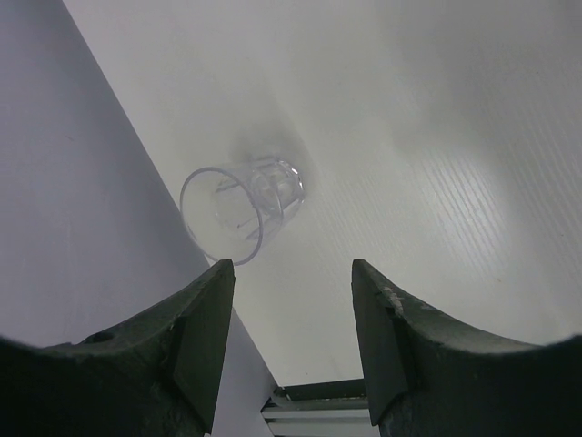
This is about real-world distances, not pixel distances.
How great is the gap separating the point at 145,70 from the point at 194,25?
86mm

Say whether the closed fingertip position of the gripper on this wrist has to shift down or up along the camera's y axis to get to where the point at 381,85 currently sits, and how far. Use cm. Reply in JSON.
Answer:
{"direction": "up", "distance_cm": 12.3}

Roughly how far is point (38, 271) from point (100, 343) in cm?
36.3

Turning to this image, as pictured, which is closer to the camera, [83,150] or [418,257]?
[418,257]

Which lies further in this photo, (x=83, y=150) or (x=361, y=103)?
(x=83, y=150)

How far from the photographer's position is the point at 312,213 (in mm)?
348

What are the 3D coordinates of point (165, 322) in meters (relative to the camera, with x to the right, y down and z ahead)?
(-0.031, 0.024, 0.082)

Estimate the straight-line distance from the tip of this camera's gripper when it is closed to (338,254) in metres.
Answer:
0.205

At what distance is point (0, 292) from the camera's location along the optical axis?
1.068 feet

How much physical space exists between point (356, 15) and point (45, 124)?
1.183 feet

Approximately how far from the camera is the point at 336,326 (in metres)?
0.381

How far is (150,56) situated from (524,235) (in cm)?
39.3

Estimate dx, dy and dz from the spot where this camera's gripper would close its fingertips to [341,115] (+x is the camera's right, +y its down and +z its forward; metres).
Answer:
(0.040, -0.106, 0.151)

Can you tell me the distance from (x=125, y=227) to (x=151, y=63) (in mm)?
194

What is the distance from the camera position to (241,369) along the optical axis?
49.5 cm

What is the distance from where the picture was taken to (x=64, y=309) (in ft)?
1.177

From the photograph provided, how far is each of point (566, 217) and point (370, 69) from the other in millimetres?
178

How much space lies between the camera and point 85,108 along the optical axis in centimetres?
44.2

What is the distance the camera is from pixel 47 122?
403mm

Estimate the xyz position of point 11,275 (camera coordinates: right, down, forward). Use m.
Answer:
(-0.273, 0.055, 0.335)

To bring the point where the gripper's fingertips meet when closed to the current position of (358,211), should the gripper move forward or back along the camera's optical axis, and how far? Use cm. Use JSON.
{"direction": "forward", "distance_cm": 17.4}

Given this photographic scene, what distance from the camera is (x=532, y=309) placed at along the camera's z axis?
280 millimetres

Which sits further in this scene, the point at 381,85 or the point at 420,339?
the point at 381,85

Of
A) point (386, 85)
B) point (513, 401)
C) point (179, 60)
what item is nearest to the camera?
point (513, 401)

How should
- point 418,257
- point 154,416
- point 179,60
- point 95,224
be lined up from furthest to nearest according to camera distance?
point 95,224 > point 179,60 > point 418,257 > point 154,416

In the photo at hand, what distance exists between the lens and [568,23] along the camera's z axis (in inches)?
8.41

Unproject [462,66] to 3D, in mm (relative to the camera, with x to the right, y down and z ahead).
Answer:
(116, -106, 247)
